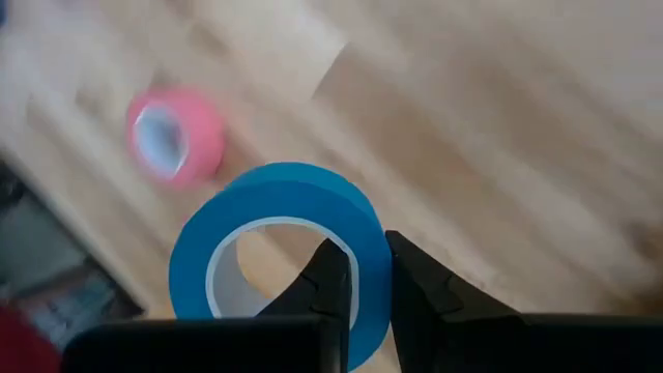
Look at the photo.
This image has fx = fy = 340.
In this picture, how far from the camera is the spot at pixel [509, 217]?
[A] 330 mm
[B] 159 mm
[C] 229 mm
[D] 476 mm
B
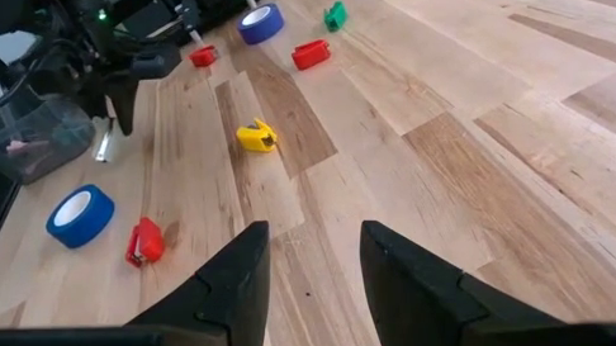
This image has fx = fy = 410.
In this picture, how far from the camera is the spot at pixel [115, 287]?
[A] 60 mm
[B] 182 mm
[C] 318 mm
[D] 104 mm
C
